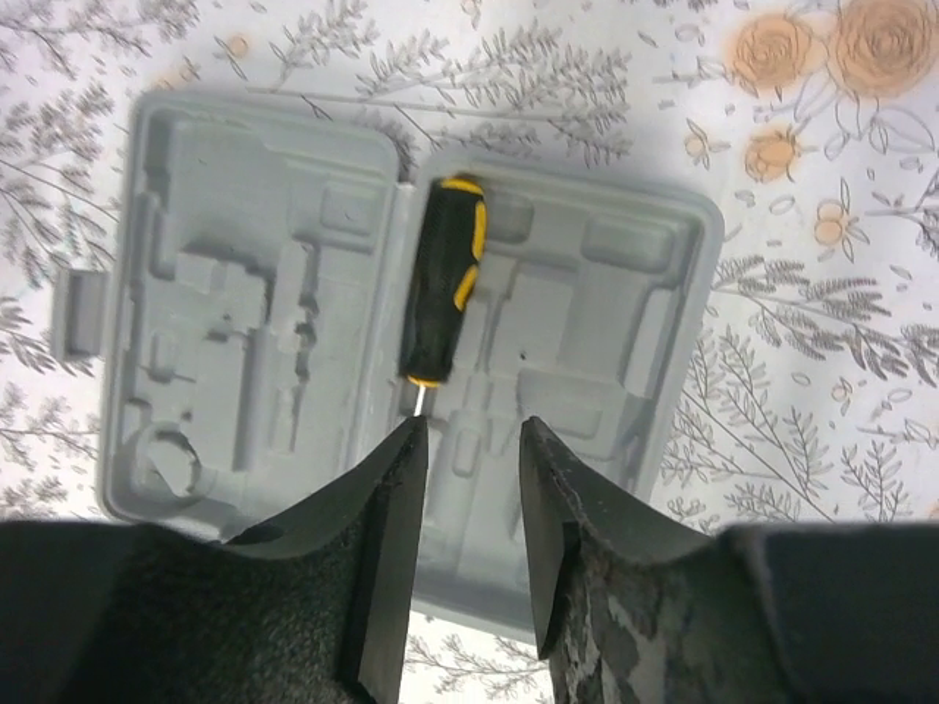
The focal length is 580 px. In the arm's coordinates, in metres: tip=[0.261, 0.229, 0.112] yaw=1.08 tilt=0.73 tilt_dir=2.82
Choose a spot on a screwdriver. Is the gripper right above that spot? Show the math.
Screwdriver: at (451, 242)
Spot straight below the gripper: (510, 366)
Offset right in the image ≈ -0.022 m
Offset up in the image ≈ 0.053 m
Image right, in the arm's axes = (cos(yaw), sin(yaw)) = (cos(1.08), sin(1.08)) = (0.471, 0.882)
Image up, in the arm's axes = (-sin(yaw), cos(yaw)) = (-0.882, 0.471)
Move = offset right · image right + offset up · image up = -0.022 · (0.471, 0.882) + 0.053 · (-0.882, 0.471) = (-0.057, 0.006) m
Target = tip + move = (0.261, 0.229) + (-0.057, 0.006) = (0.204, 0.235) m
Distance to move = √((-0.057)² + 0.006²) = 0.057 m
Lined up (within 0.02 m)? 0.057 ≥ 0.02, so no
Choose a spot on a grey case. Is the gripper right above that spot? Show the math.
Grey case: at (242, 321)
Spot straight below the gripper: (510, 366)
Offset right in the image ≈ -0.121 m
Offset up in the image ≈ 0.018 m
Image right, in the arm's axes = (cos(yaw), sin(yaw)) = (cos(1.08), sin(1.08)) = (0.471, 0.882)
Image up, in the arm's axes = (-sin(yaw), cos(yaw)) = (-0.882, 0.471)
Move = offset right · image right + offset up · image up = -0.121 · (0.471, 0.882) + 0.018 · (-0.882, 0.471) = (-0.073, -0.098) m
Target = tip + move = (0.261, 0.229) + (-0.073, -0.098) = (0.188, 0.131) m
Distance to move = √((-0.073)² + (-0.098)²) = 0.122 m
Lined up (within 0.02 m)? 0.122 ≥ 0.02, so no
